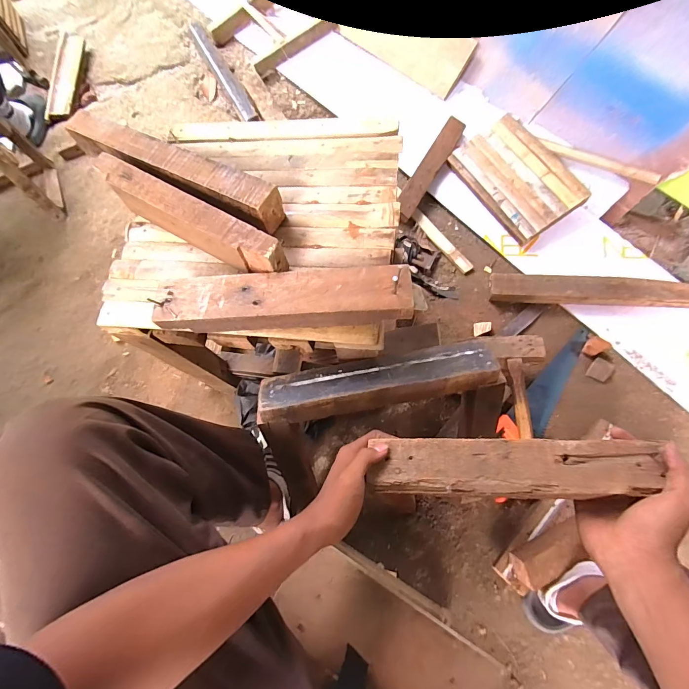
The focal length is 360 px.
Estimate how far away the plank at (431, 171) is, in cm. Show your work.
Edges: (462, 122), (400, 219)
Real span ~ 31.0 cm
Apparent span = sqrt((462 - 400)**2 + (219 - 122)**2) = 115 px
Depth = focal length * real span / apparent span = 360 * 31.0 / 115 = 97.0 cm
